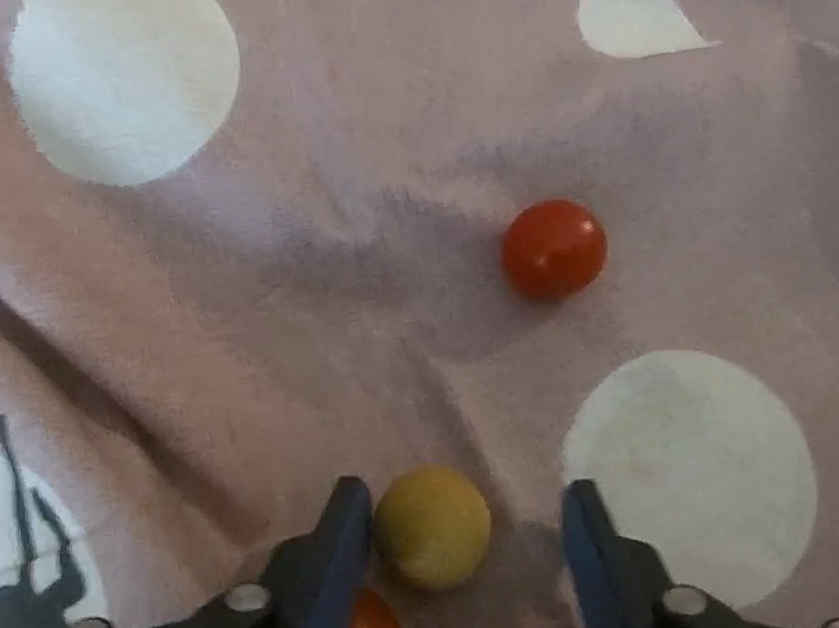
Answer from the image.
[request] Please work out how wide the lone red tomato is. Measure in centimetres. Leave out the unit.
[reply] 3.1
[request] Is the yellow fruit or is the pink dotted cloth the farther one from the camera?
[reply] pink dotted cloth
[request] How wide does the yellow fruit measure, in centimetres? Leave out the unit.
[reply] 2.7
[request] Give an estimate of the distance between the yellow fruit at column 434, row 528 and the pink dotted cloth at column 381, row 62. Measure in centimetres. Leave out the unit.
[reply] 12.8
